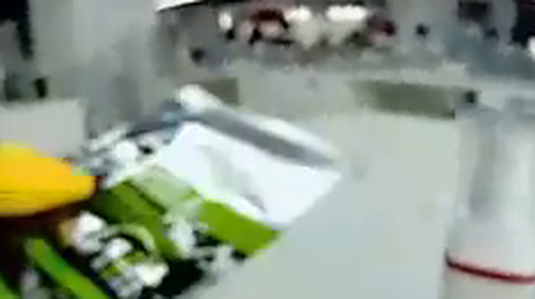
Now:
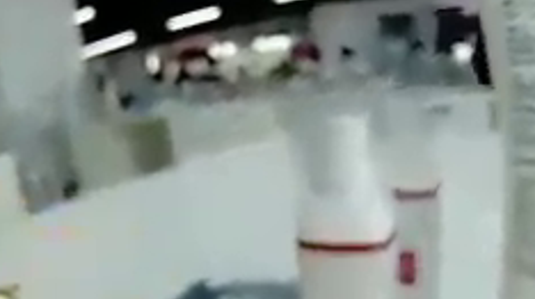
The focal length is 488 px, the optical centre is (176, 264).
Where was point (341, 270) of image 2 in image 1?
[484, 296]
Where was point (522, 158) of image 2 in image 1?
out of view
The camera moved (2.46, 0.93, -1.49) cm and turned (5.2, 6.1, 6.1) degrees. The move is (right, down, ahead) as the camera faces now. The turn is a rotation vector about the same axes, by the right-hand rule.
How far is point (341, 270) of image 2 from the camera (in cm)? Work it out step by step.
Match in image 1: (484, 296)
Lens distortion: too large to triangulate
Estimated depth ≈ 13.2 cm
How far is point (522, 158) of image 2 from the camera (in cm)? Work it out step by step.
Match in image 1: out of view, so can't triangulate
Estimated depth ≈ 8.9 cm
